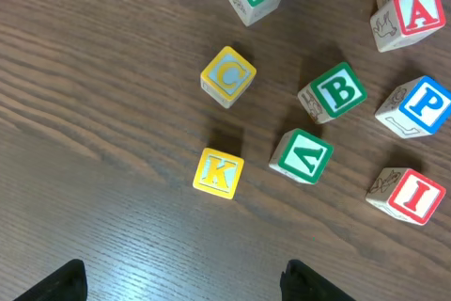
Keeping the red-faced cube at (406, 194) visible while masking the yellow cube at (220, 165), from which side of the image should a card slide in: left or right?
Left.
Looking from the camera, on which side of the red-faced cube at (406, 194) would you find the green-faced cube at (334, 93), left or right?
Left.
